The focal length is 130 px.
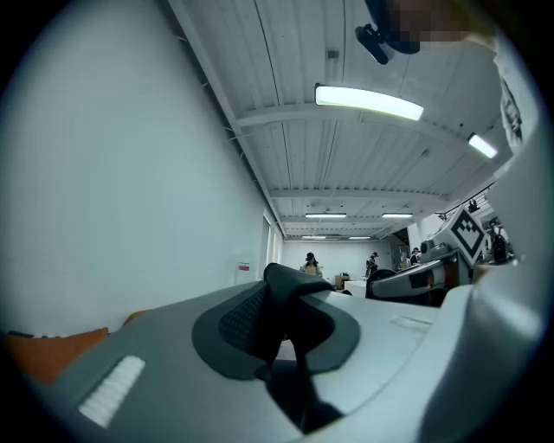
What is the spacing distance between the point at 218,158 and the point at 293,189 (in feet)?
6.817

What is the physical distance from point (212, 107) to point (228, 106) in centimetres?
19.3

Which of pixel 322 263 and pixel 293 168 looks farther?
pixel 322 263

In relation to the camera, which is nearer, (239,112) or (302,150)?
(239,112)

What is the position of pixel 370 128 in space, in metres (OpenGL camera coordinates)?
(1.375, 1.334, -1.424)

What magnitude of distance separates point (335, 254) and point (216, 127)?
6.139 metres

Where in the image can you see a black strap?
[279,298]

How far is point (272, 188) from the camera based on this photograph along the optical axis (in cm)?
317.4

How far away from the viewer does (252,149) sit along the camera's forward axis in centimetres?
204.0

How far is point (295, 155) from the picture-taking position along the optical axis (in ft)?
7.030

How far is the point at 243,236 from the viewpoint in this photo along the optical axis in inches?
83.02

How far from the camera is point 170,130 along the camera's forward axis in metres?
0.721

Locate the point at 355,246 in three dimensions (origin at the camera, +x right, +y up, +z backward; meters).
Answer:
(3.758, -1.247, -5.545)

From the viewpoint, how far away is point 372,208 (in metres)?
3.799

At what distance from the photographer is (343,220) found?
4.511 metres

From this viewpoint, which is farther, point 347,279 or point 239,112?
point 347,279

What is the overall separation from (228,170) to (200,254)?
44.83 inches

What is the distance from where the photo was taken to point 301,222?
500.9cm
